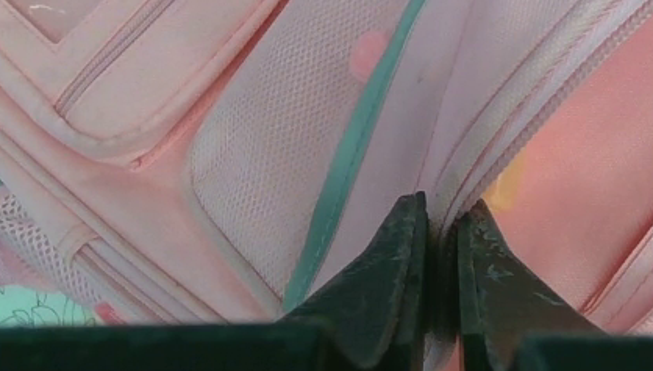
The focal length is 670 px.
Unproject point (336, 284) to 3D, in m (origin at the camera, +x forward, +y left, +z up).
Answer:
(0.096, -0.002, -0.013)

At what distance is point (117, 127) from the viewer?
26.6 cm

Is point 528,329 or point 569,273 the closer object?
point 528,329

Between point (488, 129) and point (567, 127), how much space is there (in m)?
0.098

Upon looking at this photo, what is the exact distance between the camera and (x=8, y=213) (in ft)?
0.950

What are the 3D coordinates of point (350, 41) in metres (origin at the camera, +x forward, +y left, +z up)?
(0.235, -0.009, 0.050)

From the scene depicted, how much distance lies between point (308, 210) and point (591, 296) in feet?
0.331

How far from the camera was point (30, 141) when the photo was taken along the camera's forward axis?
277mm

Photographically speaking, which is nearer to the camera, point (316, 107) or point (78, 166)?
point (316, 107)

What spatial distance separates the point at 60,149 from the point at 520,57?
0.206 metres

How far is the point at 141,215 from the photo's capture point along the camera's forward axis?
265mm

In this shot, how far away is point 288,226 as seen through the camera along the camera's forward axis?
247mm

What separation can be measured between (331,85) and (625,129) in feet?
0.333

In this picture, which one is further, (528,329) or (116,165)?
(116,165)

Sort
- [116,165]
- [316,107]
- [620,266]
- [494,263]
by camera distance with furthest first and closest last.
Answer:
[116,165] > [316,107] > [620,266] > [494,263]

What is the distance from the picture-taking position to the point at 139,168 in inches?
10.53

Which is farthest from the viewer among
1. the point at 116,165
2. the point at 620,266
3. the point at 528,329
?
the point at 116,165

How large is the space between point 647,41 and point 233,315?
0.562ft

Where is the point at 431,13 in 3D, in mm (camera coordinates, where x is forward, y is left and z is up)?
(156, -25, 41)

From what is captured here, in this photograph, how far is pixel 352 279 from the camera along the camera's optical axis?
0.097 metres

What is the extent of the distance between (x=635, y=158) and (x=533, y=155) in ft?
0.105

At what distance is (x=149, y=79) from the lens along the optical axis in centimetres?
26.6

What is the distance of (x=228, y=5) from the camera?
0.865 ft
